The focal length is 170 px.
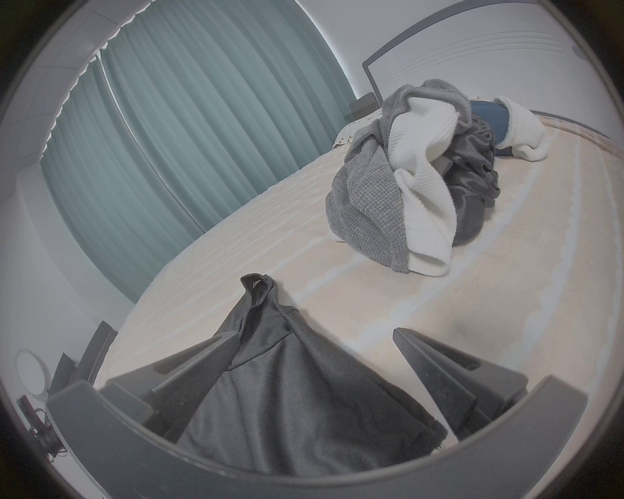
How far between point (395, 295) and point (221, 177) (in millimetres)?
1446

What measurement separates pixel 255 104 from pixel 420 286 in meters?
1.475

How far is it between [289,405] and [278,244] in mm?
245

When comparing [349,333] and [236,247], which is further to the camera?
[236,247]

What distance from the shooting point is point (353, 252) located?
187 millimetres

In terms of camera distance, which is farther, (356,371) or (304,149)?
(304,149)

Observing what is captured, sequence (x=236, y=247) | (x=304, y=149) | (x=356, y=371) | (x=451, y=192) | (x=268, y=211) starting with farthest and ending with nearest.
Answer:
(x=304, y=149) > (x=268, y=211) > (x=236, y=247) > (x=451, y=192) > (x=356, y=371)

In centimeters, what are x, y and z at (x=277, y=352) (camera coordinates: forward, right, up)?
(12.5, -2.8, -8.5)

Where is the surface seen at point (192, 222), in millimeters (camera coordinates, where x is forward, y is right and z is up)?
(1275, -1033, 239)

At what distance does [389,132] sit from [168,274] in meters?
1.058

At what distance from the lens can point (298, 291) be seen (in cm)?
18.3

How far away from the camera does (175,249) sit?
4.466 feet

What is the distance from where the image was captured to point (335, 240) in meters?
0.221

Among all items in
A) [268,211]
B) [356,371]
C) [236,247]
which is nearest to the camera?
[356,371]

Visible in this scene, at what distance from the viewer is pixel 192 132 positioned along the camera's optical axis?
3.109 ft

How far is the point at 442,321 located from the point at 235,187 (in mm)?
1461

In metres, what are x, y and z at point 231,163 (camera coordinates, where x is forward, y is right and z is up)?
(1.145, -0.622, 0.668)

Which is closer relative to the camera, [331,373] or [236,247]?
[331,373]

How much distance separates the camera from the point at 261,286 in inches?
7.19

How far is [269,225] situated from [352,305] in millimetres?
321

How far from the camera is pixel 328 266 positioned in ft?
0.627

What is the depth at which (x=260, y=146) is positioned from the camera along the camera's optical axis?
113.4 cm

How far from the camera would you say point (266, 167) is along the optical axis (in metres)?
1.224
